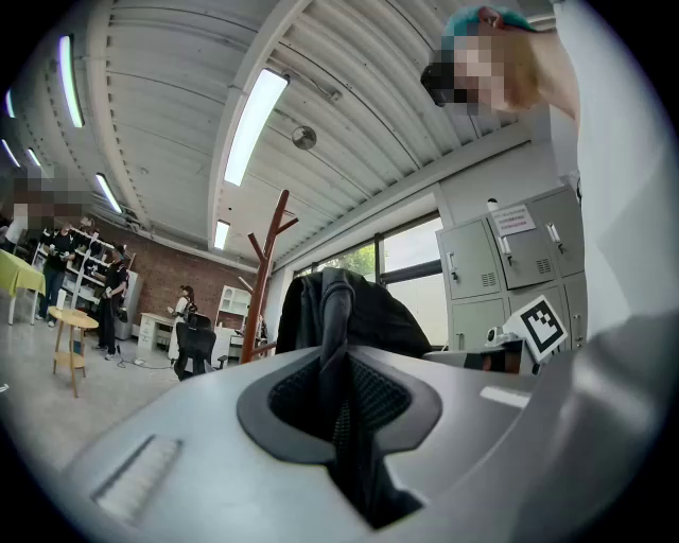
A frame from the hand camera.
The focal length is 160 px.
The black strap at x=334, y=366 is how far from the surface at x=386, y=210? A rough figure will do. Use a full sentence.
In the real scene, the surface at x=386, y=210 and the black strap at x=334, y=366 are separated by 7 feet, point to point.

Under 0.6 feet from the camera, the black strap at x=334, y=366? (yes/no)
Yes

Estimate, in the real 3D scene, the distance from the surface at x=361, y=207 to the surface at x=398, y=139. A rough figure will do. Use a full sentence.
From the surface at x=361, y=207 to the surface at x=398, y=139 it is 3 feet.

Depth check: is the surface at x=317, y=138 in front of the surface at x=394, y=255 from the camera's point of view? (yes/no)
Yes

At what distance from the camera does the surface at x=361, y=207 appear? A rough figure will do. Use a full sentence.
In this image, the depth of the surface at x=361, y=207 is roughly 7 feet.

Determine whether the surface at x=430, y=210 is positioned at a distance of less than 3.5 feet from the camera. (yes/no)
No

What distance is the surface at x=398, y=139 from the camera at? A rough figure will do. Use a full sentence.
The estimated depth of the surface at x=398, y=139 from the camera is 4 feet.

